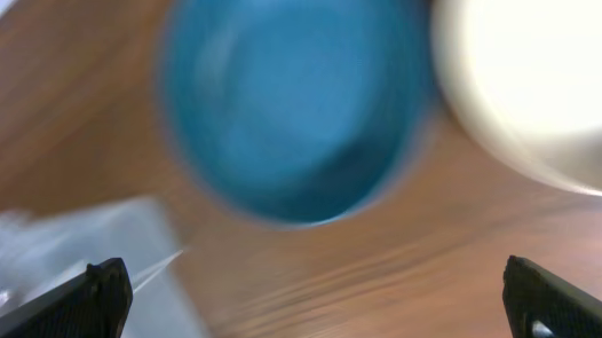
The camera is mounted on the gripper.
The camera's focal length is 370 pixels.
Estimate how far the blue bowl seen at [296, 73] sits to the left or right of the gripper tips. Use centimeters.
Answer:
1.1 left
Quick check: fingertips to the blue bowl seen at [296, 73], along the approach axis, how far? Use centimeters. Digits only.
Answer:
23.6
